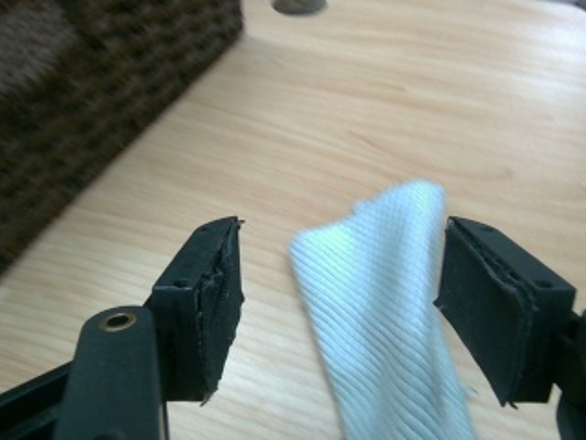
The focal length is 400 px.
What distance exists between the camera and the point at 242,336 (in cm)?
17.3

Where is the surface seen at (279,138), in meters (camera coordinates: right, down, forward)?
(-0.008, -0.051, 0.248)

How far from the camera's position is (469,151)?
23.8 centimetres

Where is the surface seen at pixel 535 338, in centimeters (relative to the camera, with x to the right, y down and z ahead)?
(4.3, 2.1, 6.8)

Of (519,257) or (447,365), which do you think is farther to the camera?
(447,365)

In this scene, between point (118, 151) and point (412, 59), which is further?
point (412, 59)

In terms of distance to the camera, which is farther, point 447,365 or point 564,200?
point 564,200

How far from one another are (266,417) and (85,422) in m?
0.12

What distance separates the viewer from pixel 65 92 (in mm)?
197

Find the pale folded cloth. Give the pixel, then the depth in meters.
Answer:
(381, 303), 0.169 meters

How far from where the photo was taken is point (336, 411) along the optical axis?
154 mm

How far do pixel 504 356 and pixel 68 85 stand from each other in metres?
0.21

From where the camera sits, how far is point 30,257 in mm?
199

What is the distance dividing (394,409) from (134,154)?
0.643 ft

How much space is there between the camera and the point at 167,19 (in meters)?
0.24

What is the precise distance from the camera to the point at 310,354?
0.17 meters

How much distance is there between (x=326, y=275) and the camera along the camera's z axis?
0.18 m

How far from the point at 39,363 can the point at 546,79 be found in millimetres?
351
